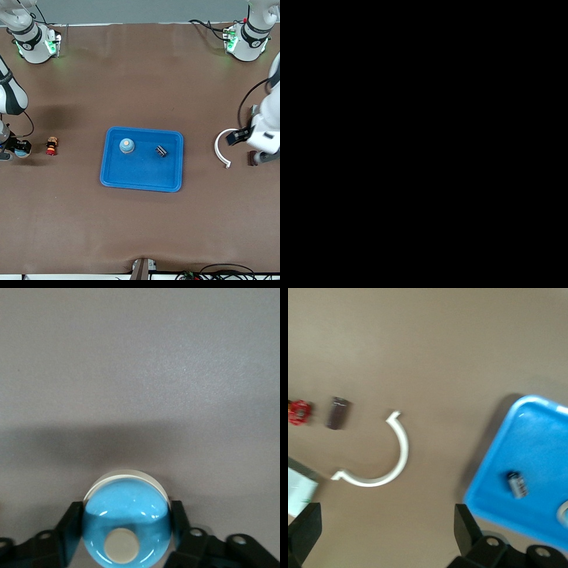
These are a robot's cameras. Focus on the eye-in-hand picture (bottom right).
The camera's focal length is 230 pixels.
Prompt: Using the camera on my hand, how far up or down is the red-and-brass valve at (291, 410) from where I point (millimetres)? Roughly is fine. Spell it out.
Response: up: seventy-six millimetres

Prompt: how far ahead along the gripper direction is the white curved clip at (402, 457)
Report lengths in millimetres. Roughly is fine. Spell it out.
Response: two hundred eighty-eight millimetres

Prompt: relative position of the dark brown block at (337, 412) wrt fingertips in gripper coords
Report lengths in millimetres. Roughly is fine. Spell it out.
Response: left: one hundred sixteen millimetres / up: seventy-three millimetres / forward: two hundred eighty-four millimetres

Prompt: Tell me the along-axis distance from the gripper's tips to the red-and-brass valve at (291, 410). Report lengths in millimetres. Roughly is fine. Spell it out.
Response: two hundred seventy-one millimetres

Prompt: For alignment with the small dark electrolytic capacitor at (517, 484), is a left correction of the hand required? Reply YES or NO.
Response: NO

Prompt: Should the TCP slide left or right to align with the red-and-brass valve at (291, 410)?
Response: left

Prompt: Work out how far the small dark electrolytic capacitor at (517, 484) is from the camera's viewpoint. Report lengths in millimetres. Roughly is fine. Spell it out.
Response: four hundred fifty millimetres

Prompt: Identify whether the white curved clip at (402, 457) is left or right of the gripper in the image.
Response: right

